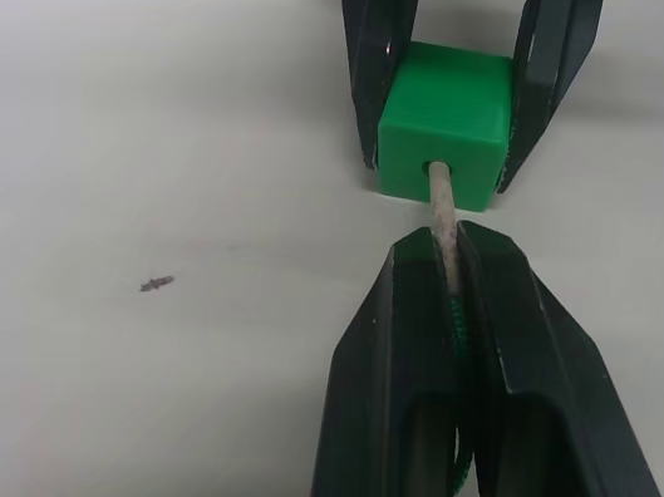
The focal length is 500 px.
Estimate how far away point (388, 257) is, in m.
0.082
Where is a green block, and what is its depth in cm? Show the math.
Pixel: (447, 108)
Endpoints: (383, 115), (508, 137)
Span in the image = √((508 - 383)² + (137 - 115)²) = 127 px
Actual span ≈ 2.7 cm
Depth = focal length × actual span / span in the image = 500 × 2.7 / 127 = 10.6 cm
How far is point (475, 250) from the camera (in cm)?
7.9
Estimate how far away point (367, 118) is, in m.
0.114
